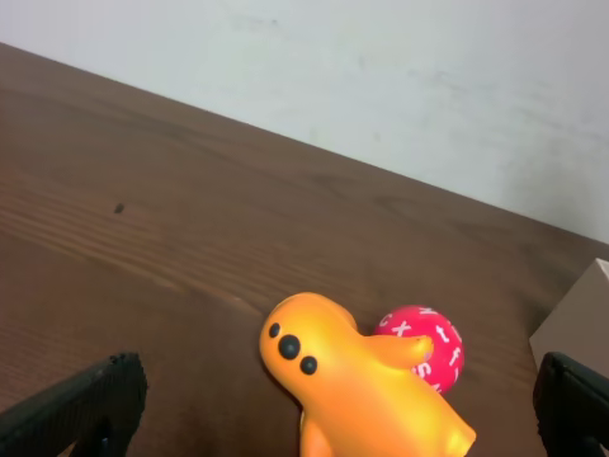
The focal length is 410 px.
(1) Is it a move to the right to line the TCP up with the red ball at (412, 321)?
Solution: yes
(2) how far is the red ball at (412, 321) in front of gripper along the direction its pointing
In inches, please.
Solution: 5.9 in
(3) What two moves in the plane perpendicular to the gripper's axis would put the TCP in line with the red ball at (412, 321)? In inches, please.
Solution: right: 2.1 in, down: 4.1 in
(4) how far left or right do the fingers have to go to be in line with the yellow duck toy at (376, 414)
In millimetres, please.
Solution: right: 23 mm
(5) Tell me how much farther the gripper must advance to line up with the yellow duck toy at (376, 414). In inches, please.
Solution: 3.2 in
